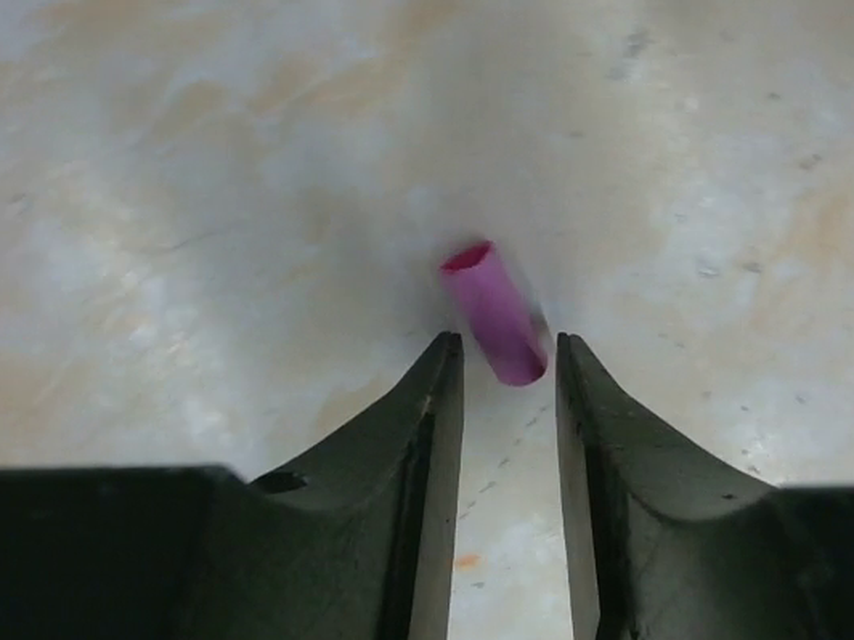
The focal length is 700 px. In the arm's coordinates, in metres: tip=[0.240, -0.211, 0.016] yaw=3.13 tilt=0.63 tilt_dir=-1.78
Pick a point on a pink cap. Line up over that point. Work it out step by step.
Pink cap: pixel (475, 279)
Where the gripper would land: (508, 350)
Error right in the image ≈ -0.006 m
Error up in the image ≈ 0.017 m
Image right, in the arm's axes = (cos(yaw), sin(yaw)) = (cos(3.13), sin(3.13)) = (-1.000, 0.012)
Image up, in the arm's axes = (-sin(yaw), cos(yaw)) = (-0.012, -1.000)
Move = error right · image right + error up · image up = -0.006 · (-1.000, 0.012) + 0.017 · (-0.012, -1.000) = (0.006, -0.017) m
New position = tip + move = (0.240, -0.211) + (0.006, -0.017) = (0.246, -0.228) m
Distance to move = √(0.006² + (-0.017)²) = 0.018 m
Lined up already (within 0.02 m)? 0.018 < 0.02, so yes
